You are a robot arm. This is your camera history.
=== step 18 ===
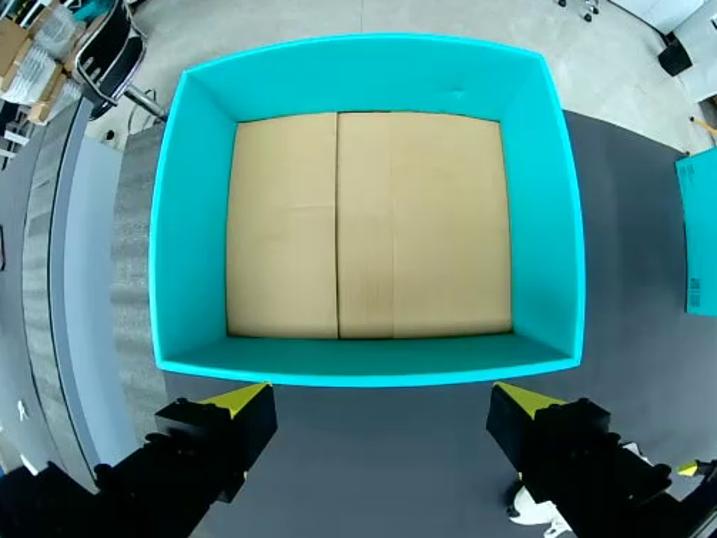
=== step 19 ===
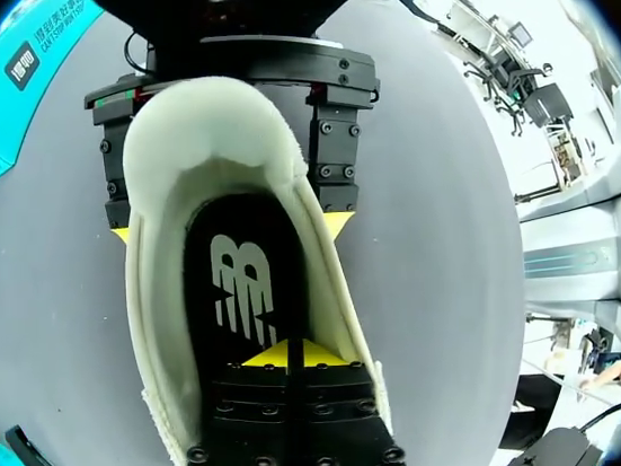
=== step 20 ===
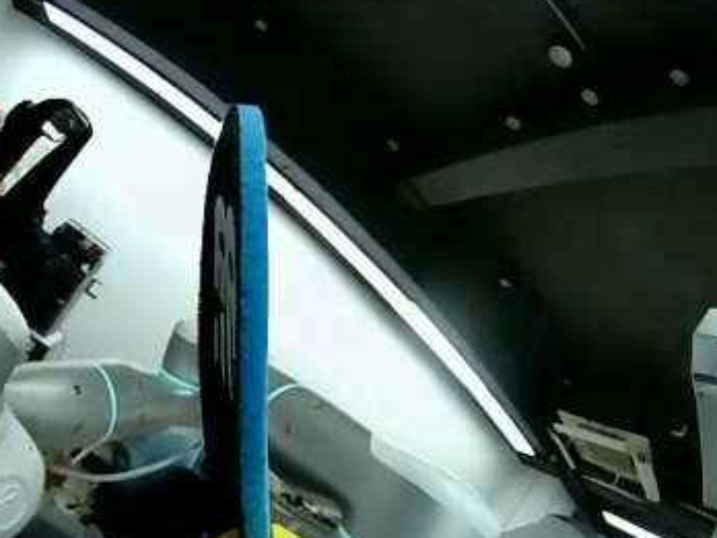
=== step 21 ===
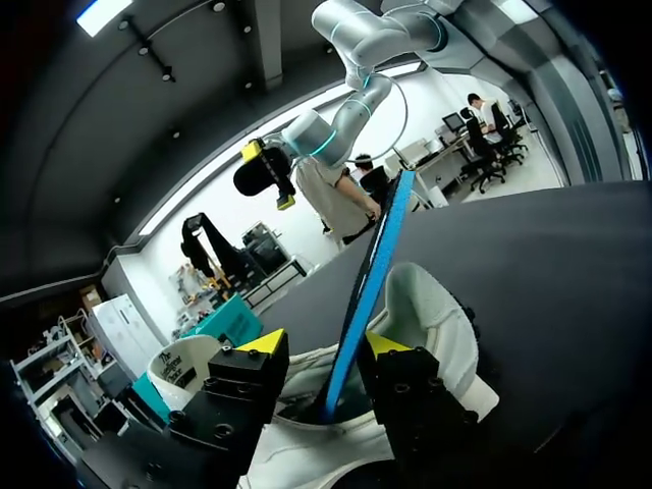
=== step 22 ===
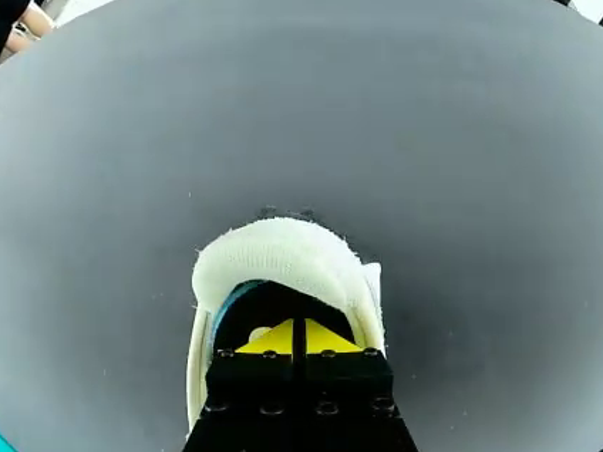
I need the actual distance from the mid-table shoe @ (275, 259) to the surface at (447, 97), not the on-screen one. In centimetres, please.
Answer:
Somewhere around 20.4 centimetres.
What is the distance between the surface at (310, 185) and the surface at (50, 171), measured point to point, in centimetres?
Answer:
About 26.9 centimetres.
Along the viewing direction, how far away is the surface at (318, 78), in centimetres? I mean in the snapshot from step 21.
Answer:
273.2 centimetres or so.
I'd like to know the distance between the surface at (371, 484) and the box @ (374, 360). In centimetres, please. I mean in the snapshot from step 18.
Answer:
Looks like 23.8 centimetres.
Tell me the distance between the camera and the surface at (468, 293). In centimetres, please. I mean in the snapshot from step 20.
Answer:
The depth is 363.7 centimetres.
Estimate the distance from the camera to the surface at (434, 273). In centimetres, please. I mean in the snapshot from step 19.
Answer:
Looks like 19.3 centimetres.
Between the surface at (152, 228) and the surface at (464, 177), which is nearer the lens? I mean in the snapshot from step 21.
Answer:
That would be the surface at (152, 228).
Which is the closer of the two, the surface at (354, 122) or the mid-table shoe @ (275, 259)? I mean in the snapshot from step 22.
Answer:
The mid-table shoe @ (275, 259) is the nearer one.
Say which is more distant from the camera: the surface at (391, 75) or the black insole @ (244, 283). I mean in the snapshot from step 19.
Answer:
I'd go with the surface at (391, 75).
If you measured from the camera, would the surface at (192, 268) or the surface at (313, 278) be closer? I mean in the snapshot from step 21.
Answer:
the surface at (313, 278)
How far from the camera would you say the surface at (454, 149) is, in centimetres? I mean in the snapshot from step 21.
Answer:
Close to 281.3 centimetres.
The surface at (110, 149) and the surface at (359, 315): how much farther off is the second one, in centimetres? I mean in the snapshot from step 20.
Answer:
Around 88.7 centimetres, I think.
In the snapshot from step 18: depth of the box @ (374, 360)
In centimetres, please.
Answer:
The box @ (374, 360) sits about 25.2 centimetres away.
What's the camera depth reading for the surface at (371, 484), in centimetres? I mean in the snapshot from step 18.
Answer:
Depth: 34.2 centimetres.
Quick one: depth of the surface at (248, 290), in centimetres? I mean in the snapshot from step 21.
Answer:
About 267.6 centimetres.
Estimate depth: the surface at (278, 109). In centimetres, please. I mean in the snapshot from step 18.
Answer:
It's 33.6 centimetres away.
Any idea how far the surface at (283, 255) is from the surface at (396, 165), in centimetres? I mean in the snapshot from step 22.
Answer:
That's roughly 14.4 centimetres.
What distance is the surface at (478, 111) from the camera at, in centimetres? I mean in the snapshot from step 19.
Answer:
Somewhere near 29.4 centimetres.
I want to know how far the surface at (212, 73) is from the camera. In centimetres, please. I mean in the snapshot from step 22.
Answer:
Looks like 22.4 centimetres.
